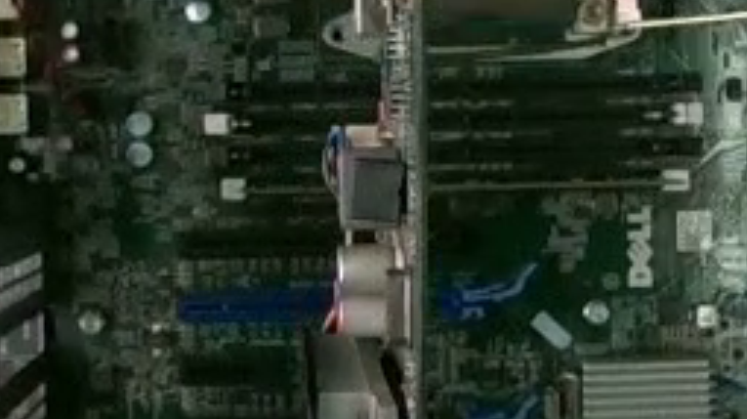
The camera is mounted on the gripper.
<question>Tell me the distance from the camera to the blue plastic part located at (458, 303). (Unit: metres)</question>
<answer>0.377</answer>
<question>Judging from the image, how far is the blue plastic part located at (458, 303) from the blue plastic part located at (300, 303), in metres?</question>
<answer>0.052</answer>
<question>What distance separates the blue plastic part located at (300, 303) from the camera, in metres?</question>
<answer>0.375</answer>
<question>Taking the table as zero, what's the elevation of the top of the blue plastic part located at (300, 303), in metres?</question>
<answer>0.023</answer>
